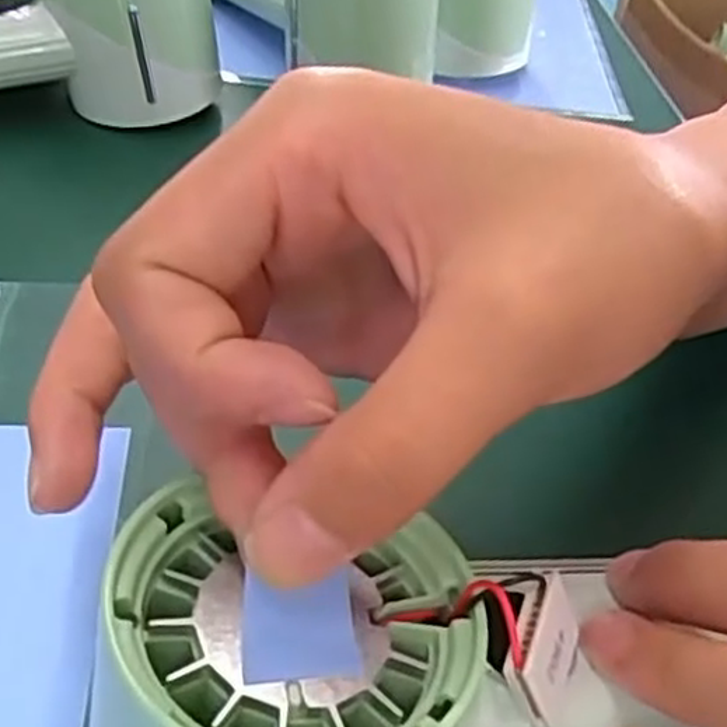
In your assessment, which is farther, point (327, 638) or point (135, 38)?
point (135, 38)

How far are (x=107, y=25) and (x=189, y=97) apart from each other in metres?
0.043

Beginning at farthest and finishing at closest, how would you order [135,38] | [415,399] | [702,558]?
[135,38]
[702,558]
[415,399]

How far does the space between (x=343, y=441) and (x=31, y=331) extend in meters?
0.177

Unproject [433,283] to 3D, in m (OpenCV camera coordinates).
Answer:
(0.011, -0.013, 0.152)

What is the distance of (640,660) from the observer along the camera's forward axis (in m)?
0.163

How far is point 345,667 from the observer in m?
0.152

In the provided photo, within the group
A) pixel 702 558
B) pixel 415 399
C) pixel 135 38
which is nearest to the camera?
pixel 415 399

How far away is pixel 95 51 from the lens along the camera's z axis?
1.173 feet

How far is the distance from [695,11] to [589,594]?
162.9 cm

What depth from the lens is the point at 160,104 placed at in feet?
1.226

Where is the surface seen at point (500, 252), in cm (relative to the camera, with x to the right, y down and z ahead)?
(2.2, -1.7, 14.7)

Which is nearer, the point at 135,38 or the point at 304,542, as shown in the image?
the point at 304,542

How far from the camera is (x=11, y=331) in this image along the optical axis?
0.285 m

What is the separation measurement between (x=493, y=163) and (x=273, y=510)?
6.7cm

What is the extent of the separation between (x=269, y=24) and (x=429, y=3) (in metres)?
0.086

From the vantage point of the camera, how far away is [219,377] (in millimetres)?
144

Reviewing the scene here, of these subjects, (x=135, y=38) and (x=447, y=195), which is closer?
(x=447, y=195)

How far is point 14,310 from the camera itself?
0.292 m

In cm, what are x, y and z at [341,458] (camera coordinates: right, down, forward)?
(-0.3, 1.5, 14.1)

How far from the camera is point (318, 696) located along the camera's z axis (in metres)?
0.147

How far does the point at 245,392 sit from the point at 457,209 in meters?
0.045

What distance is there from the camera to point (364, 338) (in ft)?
0.652
